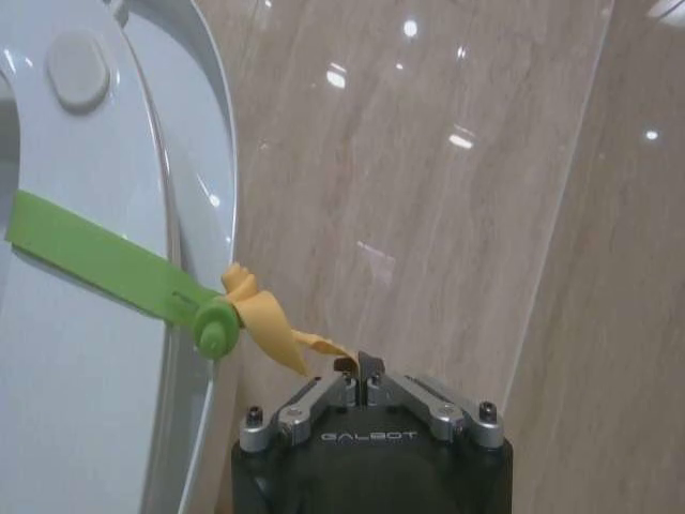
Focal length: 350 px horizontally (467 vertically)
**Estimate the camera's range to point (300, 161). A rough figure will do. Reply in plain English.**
I'd say 564mm.

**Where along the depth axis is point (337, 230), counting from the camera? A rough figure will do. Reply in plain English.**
I'd say 559mm.

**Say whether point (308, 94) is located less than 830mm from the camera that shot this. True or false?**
true

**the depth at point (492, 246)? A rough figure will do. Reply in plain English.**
540mm or so.

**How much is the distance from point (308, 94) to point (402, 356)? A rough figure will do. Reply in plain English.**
Around 347mm.

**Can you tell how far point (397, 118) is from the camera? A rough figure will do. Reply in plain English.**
Looks like 554mm.

